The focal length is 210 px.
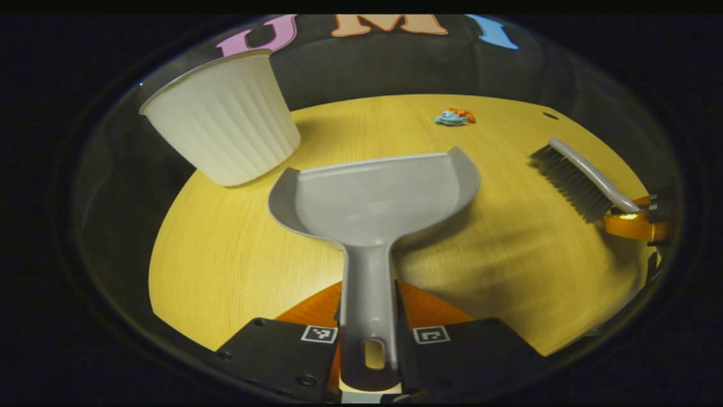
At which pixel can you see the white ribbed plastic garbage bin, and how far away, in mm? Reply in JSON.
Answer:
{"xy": [224, 126], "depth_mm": 188}

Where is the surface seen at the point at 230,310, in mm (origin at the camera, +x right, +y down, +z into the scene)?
(-142, 124, 153)

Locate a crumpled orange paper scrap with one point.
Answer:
[464,114]

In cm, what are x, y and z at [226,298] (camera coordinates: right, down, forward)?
(-15.2, 11.4, 16.3)

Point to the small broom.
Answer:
[577,177]

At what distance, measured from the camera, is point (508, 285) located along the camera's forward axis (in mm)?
127

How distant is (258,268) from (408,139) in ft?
0.892

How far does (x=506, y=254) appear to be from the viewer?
0.146 metres

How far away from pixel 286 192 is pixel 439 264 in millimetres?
178

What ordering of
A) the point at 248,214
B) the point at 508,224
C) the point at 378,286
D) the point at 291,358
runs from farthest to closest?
the point at 248,214, the point at 508,224, the point at 378,286, the point at 291,358

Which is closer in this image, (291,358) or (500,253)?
(291,358)

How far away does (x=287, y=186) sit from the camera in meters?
0.222

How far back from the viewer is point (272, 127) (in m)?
0.240

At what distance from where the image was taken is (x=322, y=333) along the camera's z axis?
6.9cm

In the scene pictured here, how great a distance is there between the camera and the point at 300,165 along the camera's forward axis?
0.285 metres

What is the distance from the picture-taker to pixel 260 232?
216mm

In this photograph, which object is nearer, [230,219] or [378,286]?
[378,286]

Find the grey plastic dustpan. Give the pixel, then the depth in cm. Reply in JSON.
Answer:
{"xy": [377, 200], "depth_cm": 21.4}

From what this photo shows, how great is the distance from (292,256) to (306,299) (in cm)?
9.3

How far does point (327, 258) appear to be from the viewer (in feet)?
0.596

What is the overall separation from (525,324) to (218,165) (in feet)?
1.332
